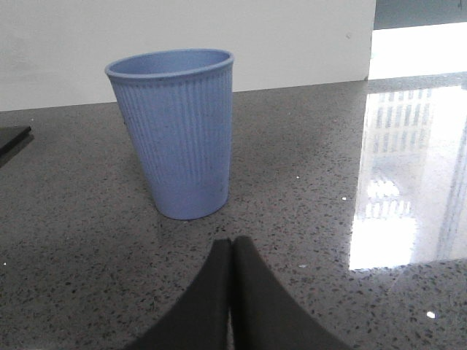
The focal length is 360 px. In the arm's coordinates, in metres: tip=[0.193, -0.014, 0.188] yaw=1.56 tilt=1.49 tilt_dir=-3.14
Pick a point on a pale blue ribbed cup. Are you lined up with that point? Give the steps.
Pale blue ribbed cup: pixel (179, 131)
Spot straight below the gripper: below the image
Offset right in the image ≈ -0.033 m
Offset up in the image ≈ 0.115 m
Image right, in the arm's axes = (cos(yaw), sin(yaw)) = (cos(1.56), sin(1.56)) = (0.011, 1.000)
Image up, in the arm's axes = (-sin(yaw), cos(yaw)) = (-1.000, 0.011)
Move = offset right × image right + offset up × image up = -0.033 × (0.011, 1.000) + 0.115 × (-1.000, 0.011) = (-0.115, -0.032) m
Target = tip + move = (0.193, -0.014) + (-0.115, -0.032) = (0.078, -0.046) m
Length of the move = √((-0.115)² + (-0.032)²) = 0.119 m
Lined up (within 0.02 m)? 0.119 ≥ 0.02, so no
